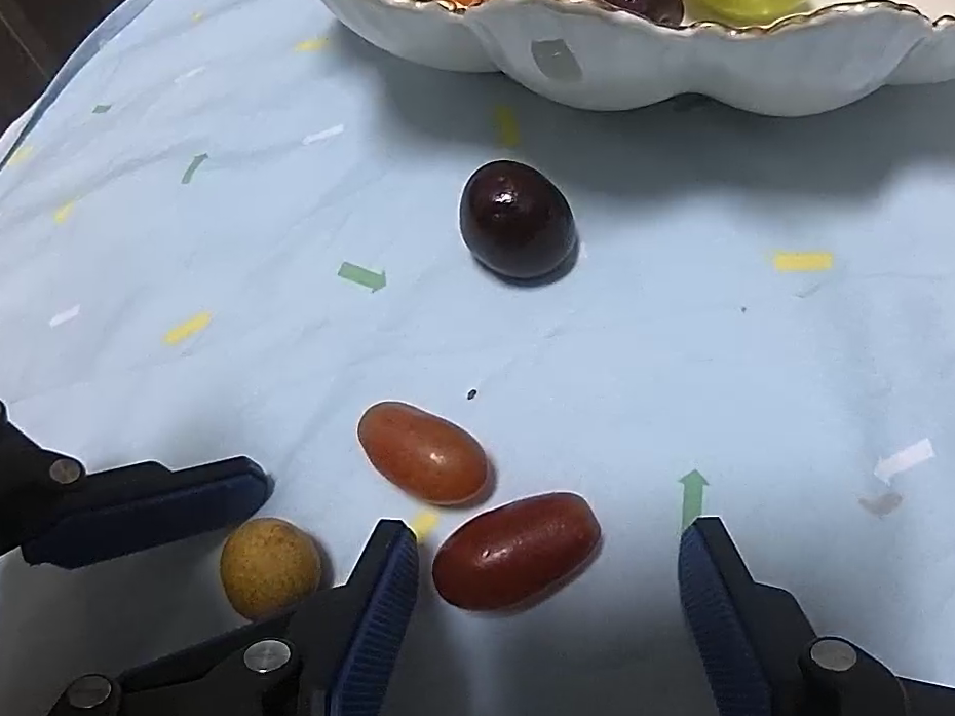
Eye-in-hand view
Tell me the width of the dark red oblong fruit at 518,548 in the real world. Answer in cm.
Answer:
1.9
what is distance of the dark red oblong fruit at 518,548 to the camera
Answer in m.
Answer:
0.116
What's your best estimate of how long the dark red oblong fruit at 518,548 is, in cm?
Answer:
3.4
